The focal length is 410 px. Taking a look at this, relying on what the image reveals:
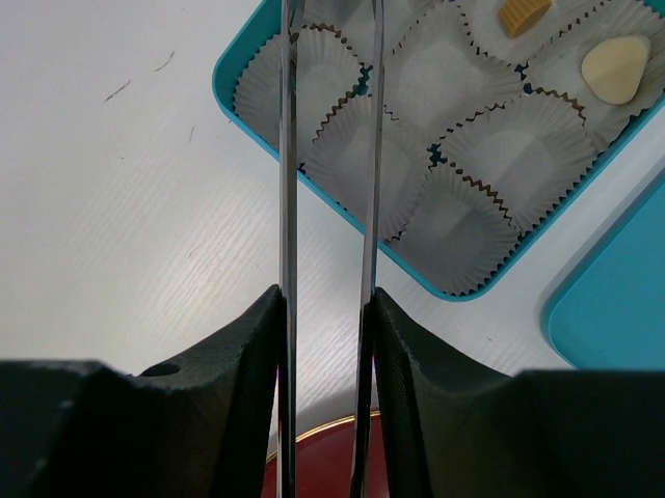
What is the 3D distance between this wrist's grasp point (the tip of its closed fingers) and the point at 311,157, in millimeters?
110

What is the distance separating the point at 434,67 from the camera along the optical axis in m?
0.245

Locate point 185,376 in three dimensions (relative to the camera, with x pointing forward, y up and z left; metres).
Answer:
(0.070, -0.022, 0.026)

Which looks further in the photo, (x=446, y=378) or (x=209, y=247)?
(x=209, y=247)

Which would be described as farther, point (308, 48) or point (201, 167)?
point (201, 167)

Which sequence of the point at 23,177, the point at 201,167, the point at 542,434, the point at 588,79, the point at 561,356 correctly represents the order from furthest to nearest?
1. the point at 23,177
2. the point at 201,167
3. the point at 561,356
4. the point at 588,79
5. the point at 542,434

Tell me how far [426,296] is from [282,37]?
175 mm

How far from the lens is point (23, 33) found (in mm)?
296

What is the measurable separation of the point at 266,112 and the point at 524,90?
0.154m

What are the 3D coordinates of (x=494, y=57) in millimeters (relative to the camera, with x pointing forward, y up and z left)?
(217, 103, -86)

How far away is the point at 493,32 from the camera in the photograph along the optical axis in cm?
23.6

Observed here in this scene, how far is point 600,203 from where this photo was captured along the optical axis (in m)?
0.239

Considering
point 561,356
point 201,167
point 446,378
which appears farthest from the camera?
point 201,167

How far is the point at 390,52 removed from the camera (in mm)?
236

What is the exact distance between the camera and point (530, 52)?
0.231 m

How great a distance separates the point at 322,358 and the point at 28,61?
30.3 cm

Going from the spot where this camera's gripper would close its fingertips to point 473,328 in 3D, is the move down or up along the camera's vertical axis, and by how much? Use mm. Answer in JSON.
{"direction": "down", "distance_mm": 32}

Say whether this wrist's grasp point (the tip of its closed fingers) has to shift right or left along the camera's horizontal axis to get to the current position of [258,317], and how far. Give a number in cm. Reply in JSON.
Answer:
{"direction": "left", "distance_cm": 1.8}

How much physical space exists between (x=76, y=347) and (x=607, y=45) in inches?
15.34

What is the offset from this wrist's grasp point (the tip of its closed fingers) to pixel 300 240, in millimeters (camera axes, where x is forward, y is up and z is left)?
(119, 23, 19)

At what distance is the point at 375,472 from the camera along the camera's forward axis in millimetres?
257

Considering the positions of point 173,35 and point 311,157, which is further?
point 173,35

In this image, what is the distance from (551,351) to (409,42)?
0.203 metres

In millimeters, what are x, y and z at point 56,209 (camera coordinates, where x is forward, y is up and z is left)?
(296, 29, 204)

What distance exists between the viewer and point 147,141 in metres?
0.283

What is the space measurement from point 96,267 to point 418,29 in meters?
0.268

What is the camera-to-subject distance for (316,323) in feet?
0.879
